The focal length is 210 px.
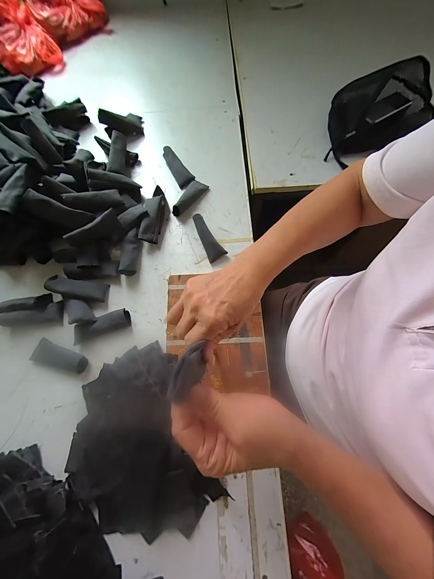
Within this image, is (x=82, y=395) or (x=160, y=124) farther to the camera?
(x=160, y=124)

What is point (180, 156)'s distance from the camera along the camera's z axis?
1.711ft

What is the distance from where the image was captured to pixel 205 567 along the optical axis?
29.7 centimetres

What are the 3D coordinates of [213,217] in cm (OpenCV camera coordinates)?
(-0.8, -16.6, 47.9)

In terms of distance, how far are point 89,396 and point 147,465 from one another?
15.2cm

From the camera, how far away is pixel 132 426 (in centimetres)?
33.1

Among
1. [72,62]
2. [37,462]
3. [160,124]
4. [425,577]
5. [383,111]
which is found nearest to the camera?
[425,577]

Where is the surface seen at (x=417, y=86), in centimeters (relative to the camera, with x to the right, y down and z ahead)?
(50.0, -50.5, 51.6)

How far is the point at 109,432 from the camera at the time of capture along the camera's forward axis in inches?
13.20

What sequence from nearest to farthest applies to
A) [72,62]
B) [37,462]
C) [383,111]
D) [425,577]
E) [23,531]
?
[425,577] → [23,531] → [37,462] → [383,111] → [72,62]

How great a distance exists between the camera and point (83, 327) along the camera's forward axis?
39.0 centimetres

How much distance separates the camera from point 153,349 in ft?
1.233

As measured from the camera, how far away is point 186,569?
0.975 ft

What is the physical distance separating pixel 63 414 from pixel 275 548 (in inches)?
15.49

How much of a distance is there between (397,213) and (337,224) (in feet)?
0.187

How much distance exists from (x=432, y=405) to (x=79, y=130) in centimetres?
87.7

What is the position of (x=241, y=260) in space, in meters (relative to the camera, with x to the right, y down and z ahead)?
(0.027, -0.033, 0.235)

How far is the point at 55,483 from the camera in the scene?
322 mm

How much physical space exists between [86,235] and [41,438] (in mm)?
367

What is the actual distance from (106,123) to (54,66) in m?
0.376

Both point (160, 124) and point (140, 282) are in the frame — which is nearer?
point (140, 282)

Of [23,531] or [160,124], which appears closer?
[23,531]

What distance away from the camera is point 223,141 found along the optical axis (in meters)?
0.555
